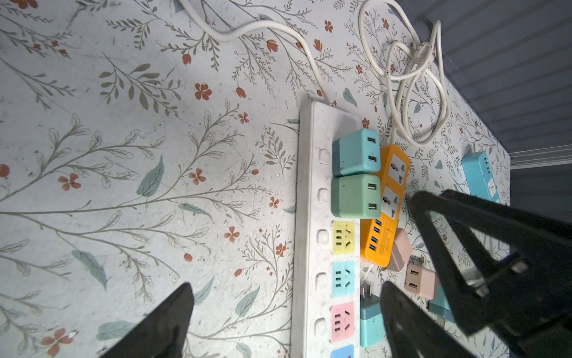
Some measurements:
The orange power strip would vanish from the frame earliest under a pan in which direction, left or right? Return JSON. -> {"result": "left"}
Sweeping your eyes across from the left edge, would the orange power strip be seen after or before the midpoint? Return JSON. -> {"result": "after"}
